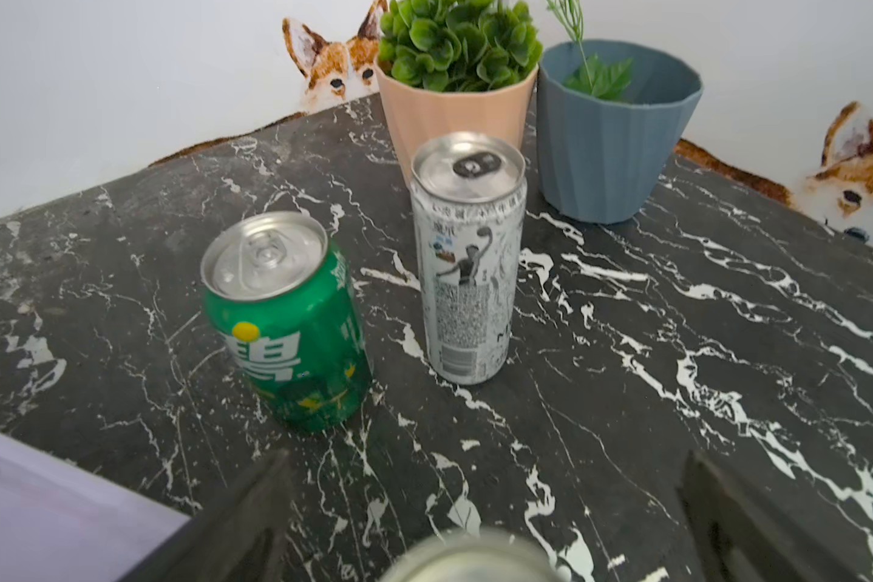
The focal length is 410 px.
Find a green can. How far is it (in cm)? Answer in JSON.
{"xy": [281, 304], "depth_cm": 17.8}
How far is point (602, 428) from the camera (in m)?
0.256
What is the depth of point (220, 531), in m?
0.069
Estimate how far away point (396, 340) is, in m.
0.295
